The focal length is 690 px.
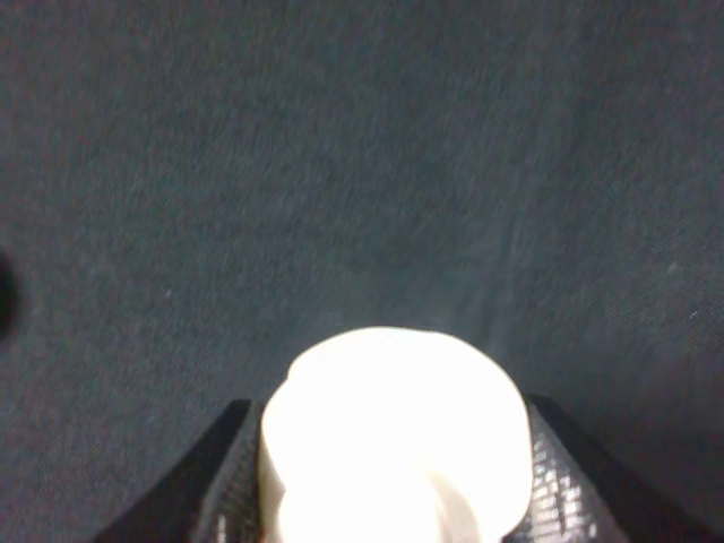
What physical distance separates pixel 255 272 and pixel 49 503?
0.436 feet

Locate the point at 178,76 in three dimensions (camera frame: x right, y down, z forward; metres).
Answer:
(-0.076, -0.080, 0.284)

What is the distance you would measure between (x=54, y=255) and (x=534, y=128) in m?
0.210

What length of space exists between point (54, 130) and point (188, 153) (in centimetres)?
5.3

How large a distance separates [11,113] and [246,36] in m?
0.099

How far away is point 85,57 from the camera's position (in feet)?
0.918

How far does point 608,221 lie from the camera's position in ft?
1.021

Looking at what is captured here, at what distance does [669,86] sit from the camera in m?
0.307

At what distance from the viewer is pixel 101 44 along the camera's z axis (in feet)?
0.918

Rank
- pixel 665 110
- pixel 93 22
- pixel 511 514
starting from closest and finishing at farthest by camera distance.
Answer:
pixel 511 514
pixel 93 22
pixel 665 110

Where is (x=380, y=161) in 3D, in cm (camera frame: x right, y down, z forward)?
(0.7, -4.8, 29.7)

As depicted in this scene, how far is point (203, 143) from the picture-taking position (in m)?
0.289

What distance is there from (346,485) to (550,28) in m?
0.258

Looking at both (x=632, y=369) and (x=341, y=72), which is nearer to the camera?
(x=341, y=72)

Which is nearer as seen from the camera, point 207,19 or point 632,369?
point 207,19

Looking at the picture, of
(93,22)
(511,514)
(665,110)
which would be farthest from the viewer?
(665,110)

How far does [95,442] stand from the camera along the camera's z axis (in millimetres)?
298

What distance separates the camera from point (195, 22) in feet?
0.928

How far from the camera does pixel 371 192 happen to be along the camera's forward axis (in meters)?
0.298

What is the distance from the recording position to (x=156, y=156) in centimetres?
28.7

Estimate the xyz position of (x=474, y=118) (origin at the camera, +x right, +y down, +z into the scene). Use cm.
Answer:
(4.8, -6.7, 29.9)

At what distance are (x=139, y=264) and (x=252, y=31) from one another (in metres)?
0.108

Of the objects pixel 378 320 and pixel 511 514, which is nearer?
pixel 511 514
